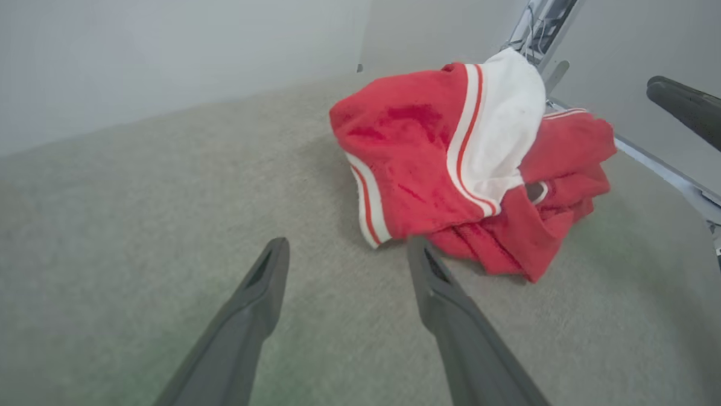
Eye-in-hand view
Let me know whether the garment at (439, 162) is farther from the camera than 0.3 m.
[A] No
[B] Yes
A
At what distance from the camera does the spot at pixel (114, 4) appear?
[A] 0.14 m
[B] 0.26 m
B
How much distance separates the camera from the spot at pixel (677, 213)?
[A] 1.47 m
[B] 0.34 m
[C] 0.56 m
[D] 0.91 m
B
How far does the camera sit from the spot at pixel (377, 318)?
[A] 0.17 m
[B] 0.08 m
A
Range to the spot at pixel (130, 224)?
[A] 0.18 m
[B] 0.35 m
A
